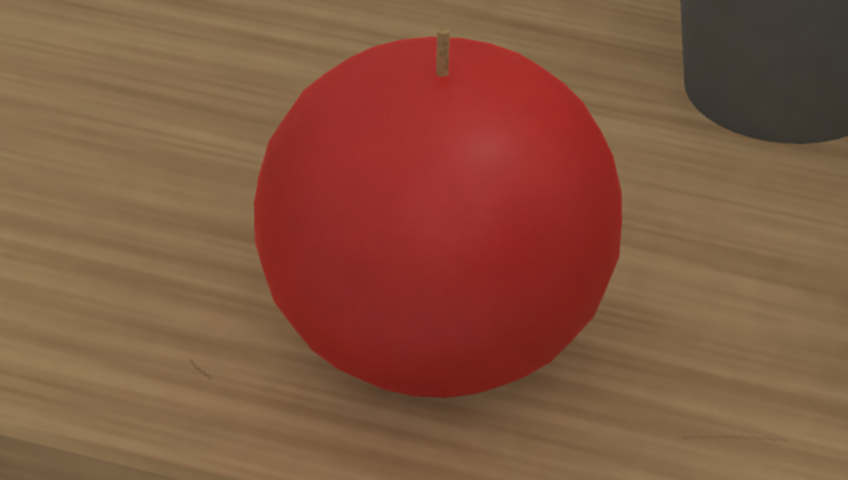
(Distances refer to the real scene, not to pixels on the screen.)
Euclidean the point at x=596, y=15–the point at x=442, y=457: 18.1cm
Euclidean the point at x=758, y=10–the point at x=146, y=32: 16.0cm
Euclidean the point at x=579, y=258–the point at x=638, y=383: 4.9cm
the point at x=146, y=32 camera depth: 71.9cm
